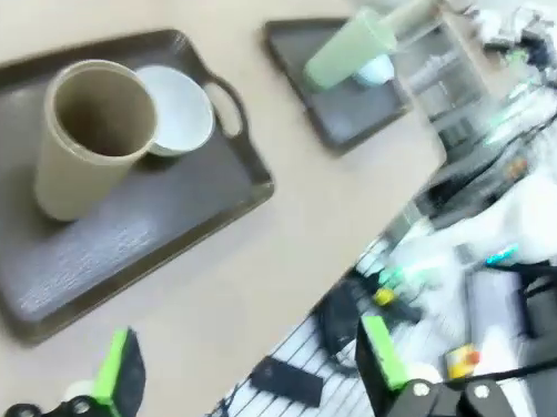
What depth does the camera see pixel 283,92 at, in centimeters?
That's 68.2 centimeters.

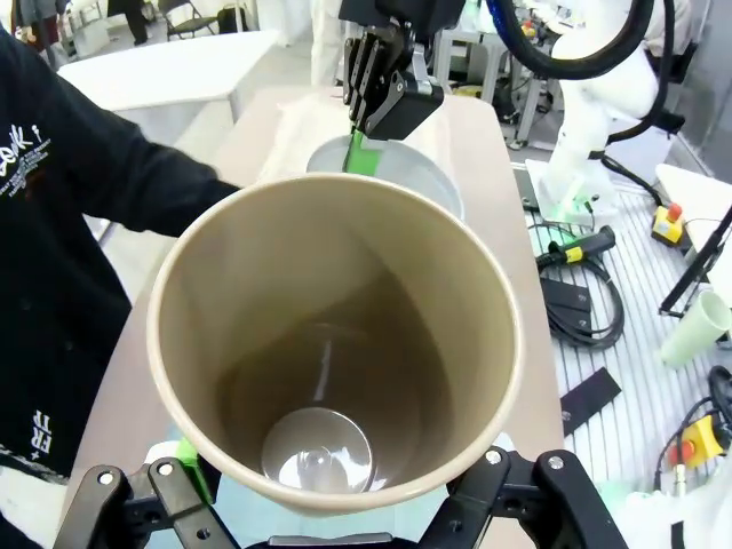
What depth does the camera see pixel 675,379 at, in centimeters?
That's 62.6 centimeters.

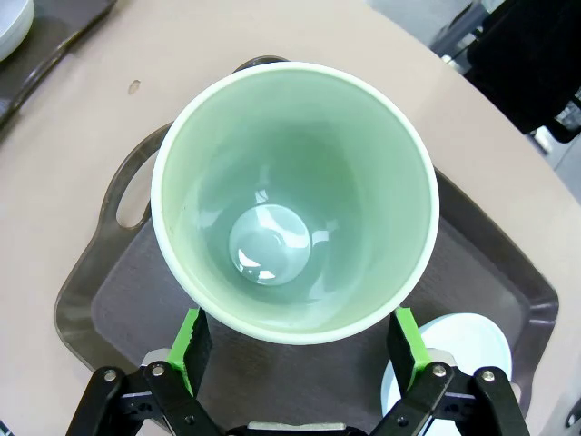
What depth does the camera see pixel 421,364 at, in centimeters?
That's 9.5 centimeters.

